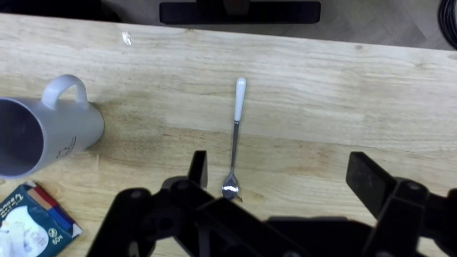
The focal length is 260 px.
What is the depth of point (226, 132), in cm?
38.1
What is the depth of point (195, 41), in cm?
36.5
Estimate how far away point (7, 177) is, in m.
0.273
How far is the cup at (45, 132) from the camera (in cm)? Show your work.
True size: about 7.1 cm
Edges: (33, 98), (56, 160)
Apparent size = sqrt((56 - 33)^2 + (160 - 98)^2) = 66 px
Depth = focal length * true size / apparent size = 260 * 7.1 / 66 = 28.0 cm
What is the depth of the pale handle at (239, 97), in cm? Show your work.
True size: about 6.1 cm
Edges: (237, 121), (242, 77)
Apparent size = sqrt((242 - 237)^2 + (121 - 77)^2) = 44 px
Depth = focal length * true size / apparent size = 260 * 6.1 / 44 = 36.0 cm
